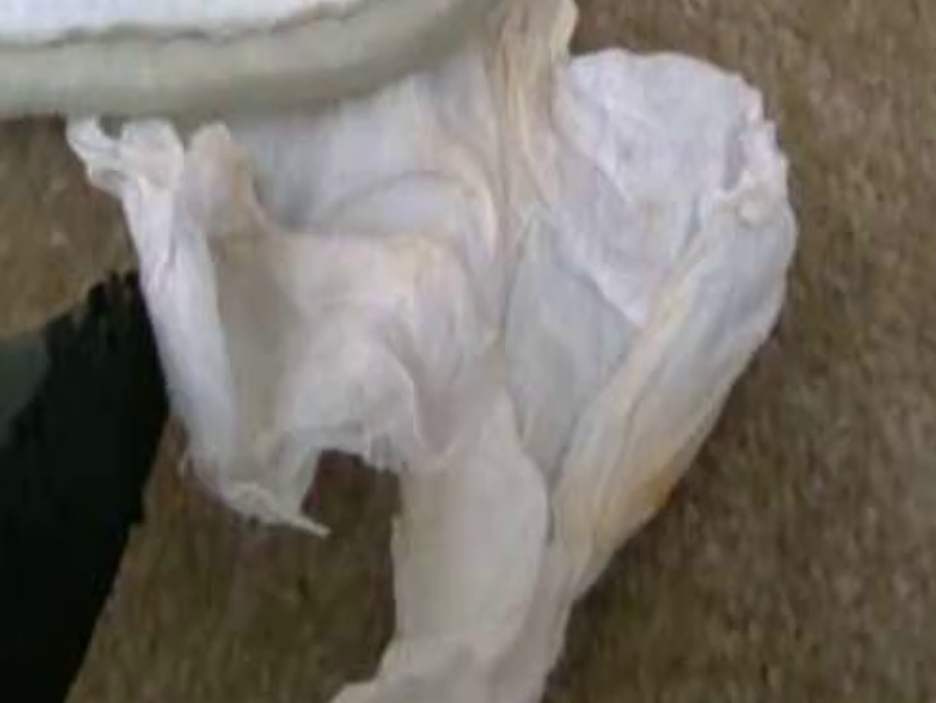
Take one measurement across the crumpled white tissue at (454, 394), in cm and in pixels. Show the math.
Real size ≈ 7.9 cm
Edges: (202, 482), (788, 278)
Apparent size = √((788 - 202)² + (482 - 278)²) = 620 px
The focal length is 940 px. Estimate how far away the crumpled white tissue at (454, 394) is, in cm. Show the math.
Distance = focal length · real size / apparent size = 940 · 7.9 / 620 = 12.0 cm
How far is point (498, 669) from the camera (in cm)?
11.5
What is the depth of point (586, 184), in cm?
13.2
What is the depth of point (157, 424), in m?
0.113
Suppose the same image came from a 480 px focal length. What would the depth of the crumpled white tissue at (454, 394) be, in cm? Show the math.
Distance = focal length · real size / apparent size = 480 · 7.9 / 620 = 6.1 cm
